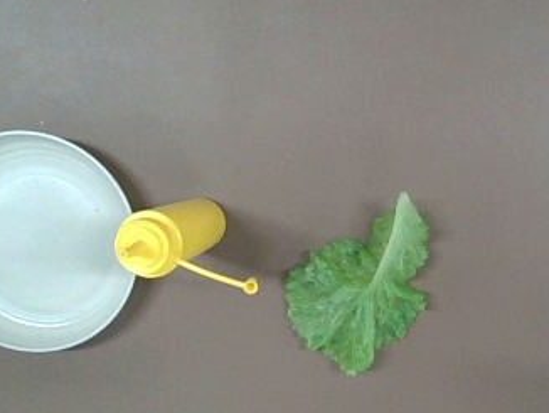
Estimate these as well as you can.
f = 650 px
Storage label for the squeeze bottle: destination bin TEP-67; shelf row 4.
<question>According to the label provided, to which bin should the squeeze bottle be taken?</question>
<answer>Bin TEP-67</answer>
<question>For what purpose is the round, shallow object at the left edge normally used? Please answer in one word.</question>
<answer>Serving</answer>
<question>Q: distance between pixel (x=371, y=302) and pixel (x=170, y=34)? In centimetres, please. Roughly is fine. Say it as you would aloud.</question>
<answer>thirty centimetres</answer>
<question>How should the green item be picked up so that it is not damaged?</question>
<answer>Grip it gently, without crushing it.</answer>
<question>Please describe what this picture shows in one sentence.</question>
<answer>The picture shows a yellow squeeze bottle beside a pale round plate, with a green lettuce leaf lying to the right on a brownish-grey surface.</answer>
